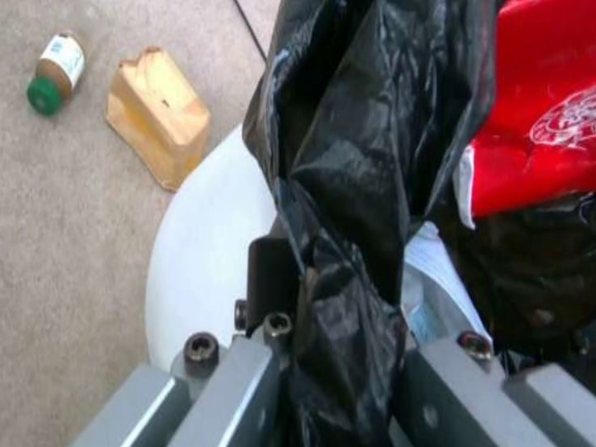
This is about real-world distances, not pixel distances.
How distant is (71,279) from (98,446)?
487 millimetres

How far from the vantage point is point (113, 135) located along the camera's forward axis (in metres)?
0.595

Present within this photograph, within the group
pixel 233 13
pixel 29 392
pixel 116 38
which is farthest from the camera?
pixel 233 13

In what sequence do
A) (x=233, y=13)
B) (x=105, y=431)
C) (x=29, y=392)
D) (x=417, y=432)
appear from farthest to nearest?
(x=233, y=13), (x=29, y=392), (x=417, y=432), (x=105, y=431)

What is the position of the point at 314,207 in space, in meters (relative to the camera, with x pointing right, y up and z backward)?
(0.004, 0.003, -0.094)

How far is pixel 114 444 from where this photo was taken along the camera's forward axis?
0.065m

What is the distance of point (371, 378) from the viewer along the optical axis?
0.085 meters

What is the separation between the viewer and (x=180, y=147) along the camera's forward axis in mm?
564

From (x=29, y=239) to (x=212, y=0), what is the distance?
56.9 centimetres

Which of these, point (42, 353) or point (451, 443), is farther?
point (42, 353)

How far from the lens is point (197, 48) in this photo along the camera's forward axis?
2.547 feet

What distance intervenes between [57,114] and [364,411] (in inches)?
24.04

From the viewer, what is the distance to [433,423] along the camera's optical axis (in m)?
0.084

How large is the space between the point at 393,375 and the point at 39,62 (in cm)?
60.1

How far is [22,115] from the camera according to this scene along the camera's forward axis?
518mm

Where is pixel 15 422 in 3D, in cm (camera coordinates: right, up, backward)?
(-30.2, -16.0, -39.6)

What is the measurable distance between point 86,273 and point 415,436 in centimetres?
50.5

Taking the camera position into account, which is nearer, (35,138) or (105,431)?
(105,431)

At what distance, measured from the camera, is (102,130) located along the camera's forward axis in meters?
0.587

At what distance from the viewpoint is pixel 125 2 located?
2.319ft

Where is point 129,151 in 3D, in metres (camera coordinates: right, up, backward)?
(-0.263, 0.084, -0.598)

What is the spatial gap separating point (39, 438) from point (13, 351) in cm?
7.9

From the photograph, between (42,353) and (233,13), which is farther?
(233,13)
